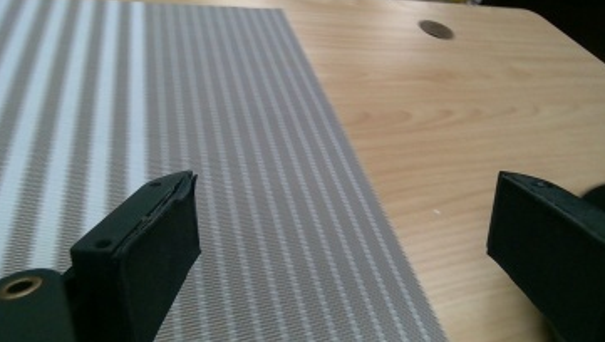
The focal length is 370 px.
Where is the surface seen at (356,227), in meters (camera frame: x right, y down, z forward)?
(0.036, 0.037, 0.240)

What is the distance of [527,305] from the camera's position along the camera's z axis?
0.741 feet

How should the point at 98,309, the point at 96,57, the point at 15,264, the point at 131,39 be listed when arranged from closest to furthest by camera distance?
the point at 98,309
the point at 15,264
the point at 96,57
the point at 131,39

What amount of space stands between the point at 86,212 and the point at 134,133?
0.07 metres

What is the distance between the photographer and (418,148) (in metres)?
0.31

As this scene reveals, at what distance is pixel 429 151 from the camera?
0.31 meters

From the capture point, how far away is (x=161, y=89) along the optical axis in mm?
293

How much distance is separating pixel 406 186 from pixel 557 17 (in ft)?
2.75

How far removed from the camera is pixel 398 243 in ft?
0.78

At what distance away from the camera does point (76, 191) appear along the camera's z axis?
0.719 ft

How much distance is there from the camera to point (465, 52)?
448 mm

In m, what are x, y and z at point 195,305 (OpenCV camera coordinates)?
(-0.055, 0.069, 0.188)

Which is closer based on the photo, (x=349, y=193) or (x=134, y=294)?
(x=134, y=294)

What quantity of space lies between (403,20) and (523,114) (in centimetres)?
19.7

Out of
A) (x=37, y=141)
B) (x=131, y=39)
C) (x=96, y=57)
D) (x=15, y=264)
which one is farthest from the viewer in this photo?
(x=131, y=39)

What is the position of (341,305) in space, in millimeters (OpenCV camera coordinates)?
(22, 75, 203)

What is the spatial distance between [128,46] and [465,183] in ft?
1.02

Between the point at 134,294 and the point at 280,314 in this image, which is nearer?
the point at 134,294

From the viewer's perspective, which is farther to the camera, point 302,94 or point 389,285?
point 302,94

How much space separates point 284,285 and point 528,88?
38.6 centimetres

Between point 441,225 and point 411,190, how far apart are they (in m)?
0.03

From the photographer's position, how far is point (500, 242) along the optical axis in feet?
0.30

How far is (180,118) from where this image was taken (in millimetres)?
277
